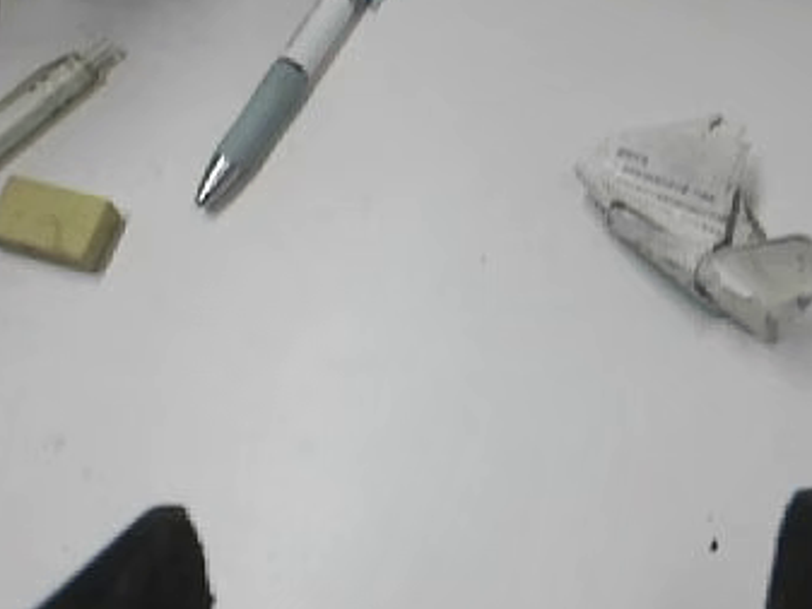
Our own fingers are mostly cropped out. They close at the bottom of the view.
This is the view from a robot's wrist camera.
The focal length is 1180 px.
To line up with the waste paper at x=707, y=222, the gripper must shift right.
The distance between the camera and the waste paper comes out to 331 mm.
